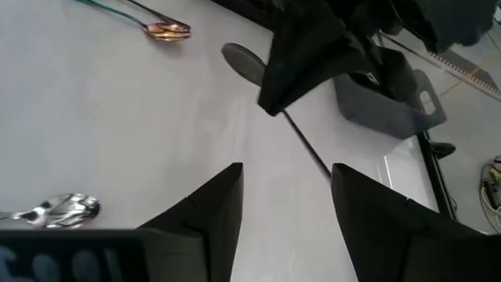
Prompt: If the slim black metal spoon at 245,63 and the silver spoon at 70,209 were both pushed rightward across the camera's view, which of the silver spoon at 70,209 or the slim black metal spoon at 245,63 would be in the lead?
Response: the slim black metal spoon

Prompt: Suppose the frame gets spun around a half turn. Would the slim black metal spoon at 245,63 then be to the right or left of the silver spoon at 70,209?
Response: left

Prompt: If this were one lens of a stereo pair, which would show the smaller disparity between left and right images: the silver spoon at 70,209 or the slim black metal spoon at 245,63?
Response: the slim black metal spoon

